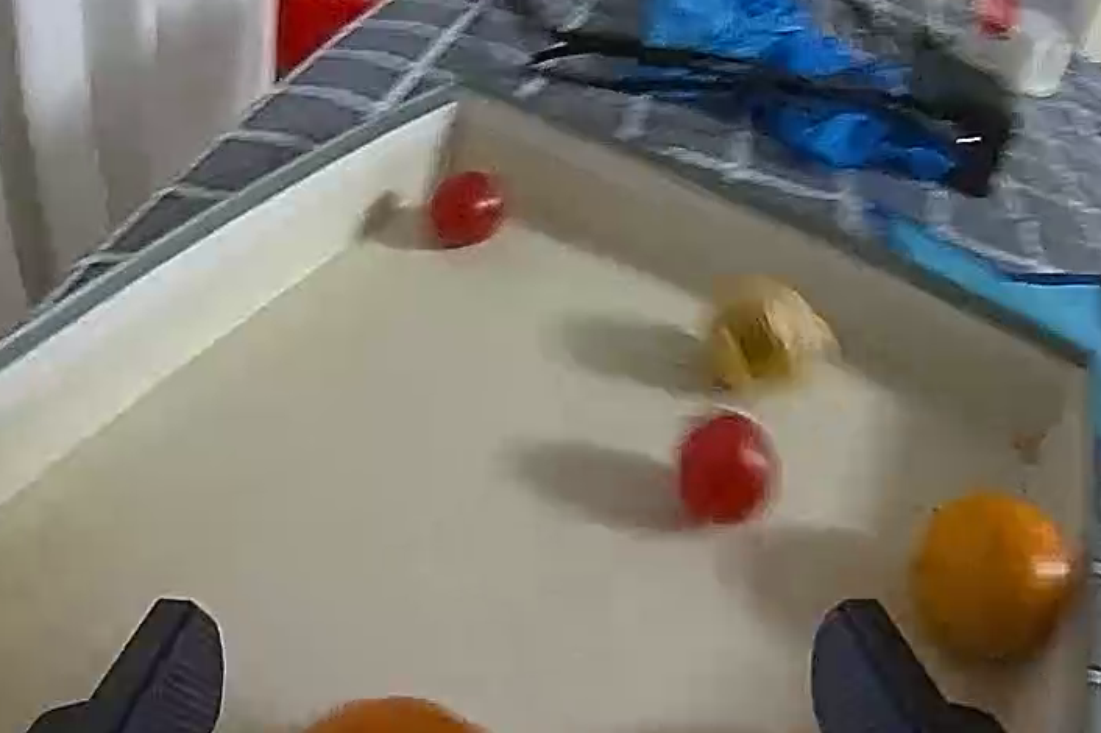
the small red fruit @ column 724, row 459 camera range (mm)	199
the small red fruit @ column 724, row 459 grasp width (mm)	22
